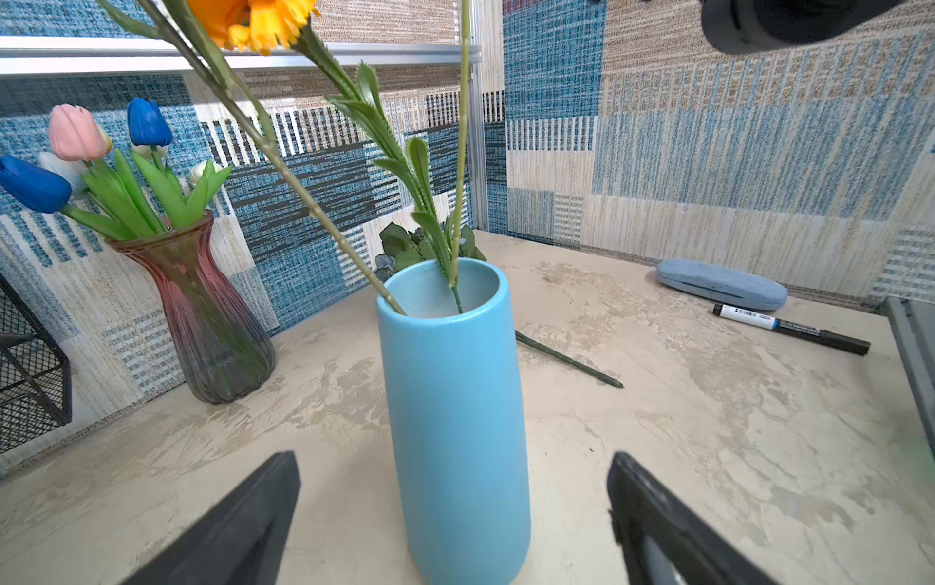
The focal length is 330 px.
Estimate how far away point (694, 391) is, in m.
0.366
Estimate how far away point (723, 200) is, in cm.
55.2
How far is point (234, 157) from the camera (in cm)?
49.6
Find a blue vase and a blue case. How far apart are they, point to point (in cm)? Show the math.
Blue vase: pixel (449, 354), depth ~ 14.9 cm
Blue case: pixel (725, 285), depth ~ 48.2 cm
Offset across the image ~ 41.0 cm
Depth offset = 48.2 - 14.9 = 33.3 cm
Total distance = sqrt(offset across the image**2 + depth offset**2) = sqrt(41.0**2 + 33.3**2) = 52.8 cm
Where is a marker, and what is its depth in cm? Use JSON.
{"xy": [819, 336], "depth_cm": 40.4}
